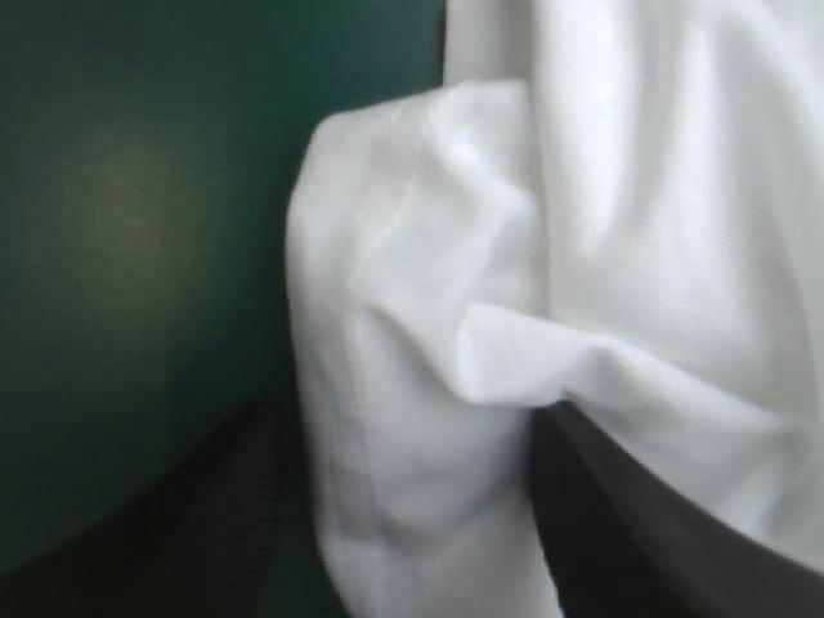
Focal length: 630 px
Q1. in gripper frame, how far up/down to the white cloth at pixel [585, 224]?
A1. You'd move 4.0 centimeters up.

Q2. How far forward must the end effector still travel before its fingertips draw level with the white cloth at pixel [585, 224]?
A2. 1.0 centimeters forward.

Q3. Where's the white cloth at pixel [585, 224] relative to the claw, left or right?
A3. Right, I think.

